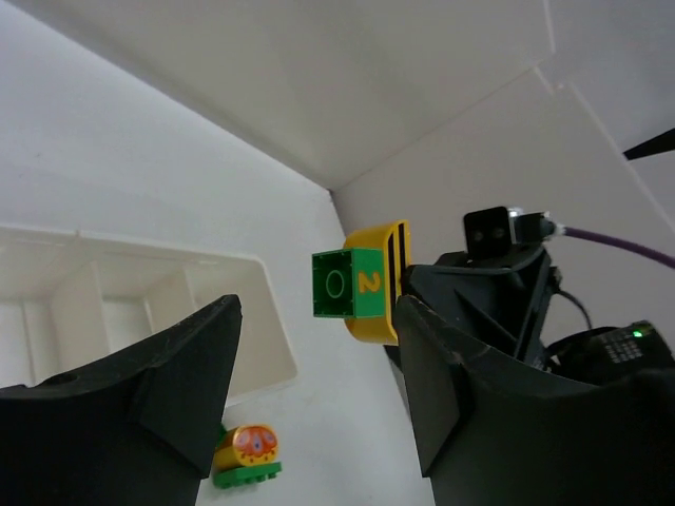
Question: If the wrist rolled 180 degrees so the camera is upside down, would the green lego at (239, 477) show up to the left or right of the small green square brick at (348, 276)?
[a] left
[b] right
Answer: b

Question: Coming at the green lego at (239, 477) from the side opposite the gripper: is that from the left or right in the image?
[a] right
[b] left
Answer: b

